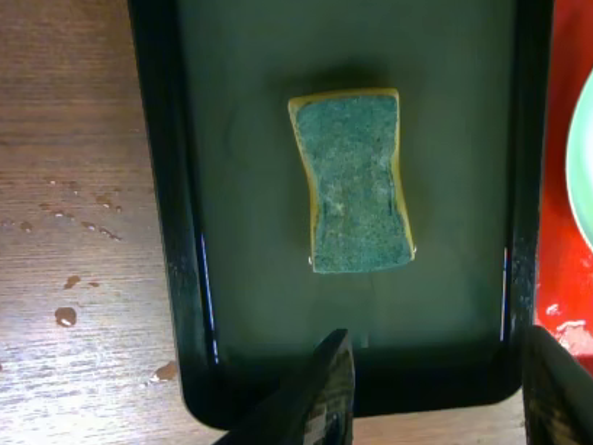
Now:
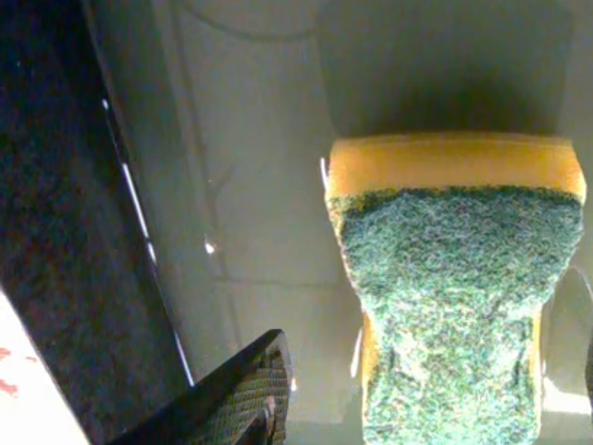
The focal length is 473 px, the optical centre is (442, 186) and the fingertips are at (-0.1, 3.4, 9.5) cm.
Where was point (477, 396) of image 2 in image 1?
[370, 215]
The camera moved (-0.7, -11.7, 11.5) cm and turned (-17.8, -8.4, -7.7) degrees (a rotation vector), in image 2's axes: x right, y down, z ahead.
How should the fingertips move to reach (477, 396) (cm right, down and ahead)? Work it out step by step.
In image 1: (370, 215)
Lens distortion: small
Without the rotation = (370, 215) rotated by (17.8, 8.4, 7.7) degrees = (446, 61)
Shift in y = 61 − 396 = -335 px
Pixels from centre = 61 − 186 = -125 px
Depth = (focal length × move down − pixels from centre × move ahead) ÷ shift = (473 × (-11.7) − (-125) × 11.5) ÷ (-335) = (-5534.1 − (-1437.5)) ÷ (-335) = -4096.6 ÷ (-335) = 12.2 cm
Right of the camera = (x − centre x) × depth ÷ focal length = (477 − 442) × 12.2 ÷ 473 = 0.9 cm
Down from the camera = (y − centre y) × depth ÷ focal length = (396 − 186) × 12.2 ÷ 473 = 5.4 cm
Offset = (right, down, depth) − fingertips = (0.9, 5.4, 12.2) − (-0.1, 3.4, 9.5) = (1.0, 2.0, 2.7) cm
Would the fingertips close on that exact spot? no
